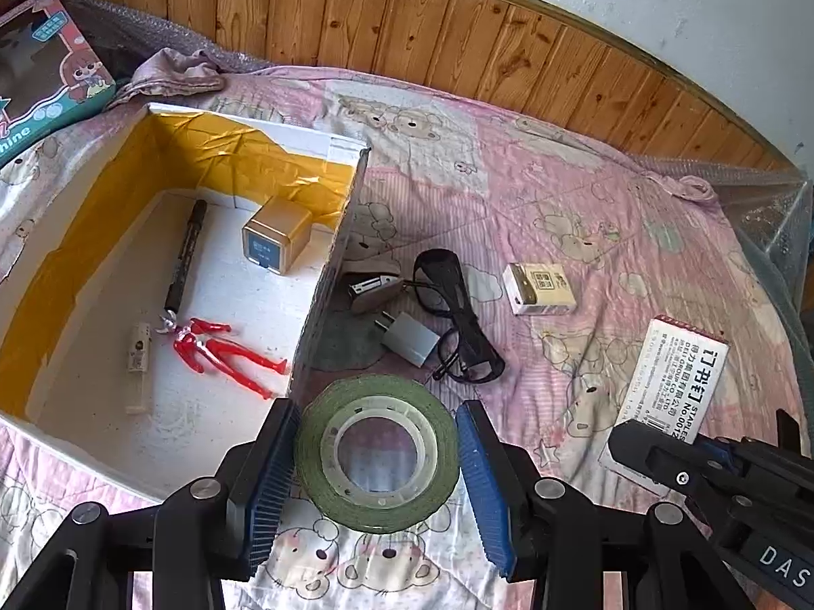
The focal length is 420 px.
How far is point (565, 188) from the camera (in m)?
0.584
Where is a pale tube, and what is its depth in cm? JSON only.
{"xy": [139, 364], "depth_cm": 30.6}
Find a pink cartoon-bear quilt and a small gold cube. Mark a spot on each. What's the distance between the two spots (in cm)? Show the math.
Pink cartoon-bear quilt: at (581, 222), depth ≈ 54.5 cm
Small gold cube: at (273, 242), depth ≈ 35.6 cm
Offset across the image ≈ 39.2 cm
Depth offset = 54.5 − 35.6 = 18.9 cm
Distance = √(offset across the image² + depth offset²) = √(39.2² + 18.9²) = 43.5 cm
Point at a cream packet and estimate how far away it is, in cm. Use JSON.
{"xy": [540, 288], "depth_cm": 41.7}
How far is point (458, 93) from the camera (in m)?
0.643
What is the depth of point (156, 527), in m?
0.063
